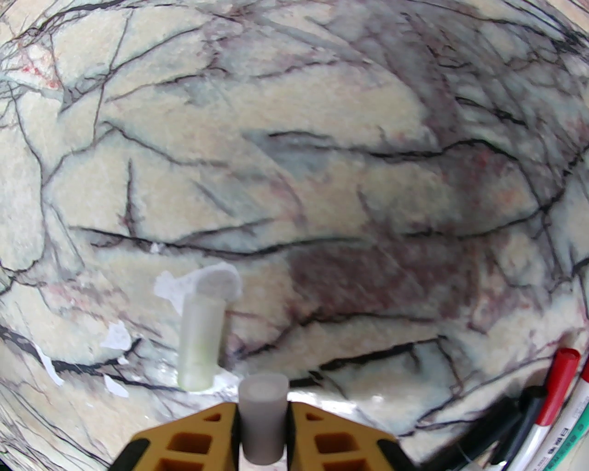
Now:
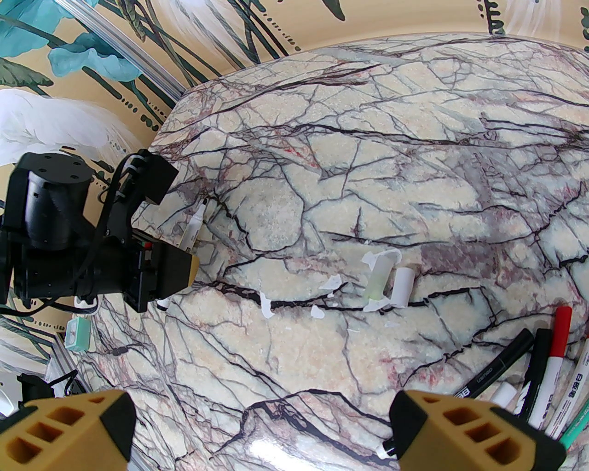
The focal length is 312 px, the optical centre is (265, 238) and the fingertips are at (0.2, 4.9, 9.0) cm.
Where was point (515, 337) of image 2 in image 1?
[490, 407]
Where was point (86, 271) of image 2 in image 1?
out of view
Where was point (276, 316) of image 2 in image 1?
[67, 384]
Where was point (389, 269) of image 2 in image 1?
[219, 314]
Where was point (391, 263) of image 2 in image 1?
[221, 301]
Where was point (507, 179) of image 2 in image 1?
[486, 81]
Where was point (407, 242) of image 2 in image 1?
[249, 243]
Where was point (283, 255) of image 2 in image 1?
[36, 280]
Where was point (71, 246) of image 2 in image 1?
out of view
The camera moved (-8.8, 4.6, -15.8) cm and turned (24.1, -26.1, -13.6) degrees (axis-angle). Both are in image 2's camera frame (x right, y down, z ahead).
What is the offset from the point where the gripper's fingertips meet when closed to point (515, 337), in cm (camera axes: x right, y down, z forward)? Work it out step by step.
Match in image 1: (490, 407)
Lens distortion: too large to triangulate
Estimated depth ≈ 15.5 cm
Right of the camera ≈ 18.2 cm
Down from the camera ≈ 7.2 cm
Offset = (right, down, depth) − fingertips = (18.2, 7.2, 15.5) − (0.2, 4.9, 9.0) = (18.0, 2.3, 6.5) cm
Between the fingers? no
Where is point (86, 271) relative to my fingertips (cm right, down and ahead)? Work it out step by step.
Match in image 1: out of view, so can't triangulate
Estimated depth ≈ 23.0 cm
Right of the camera ≈ -15.2 cm
Down from the camera ≈ 2.8 cm
Offset = (right, down, depth) − fingertips = (-15.2, 2.8, 23.0) − (0.2, 4.9, 9.0) = (-15.4, -2.1, 14.0) cm
Between the fingers? no
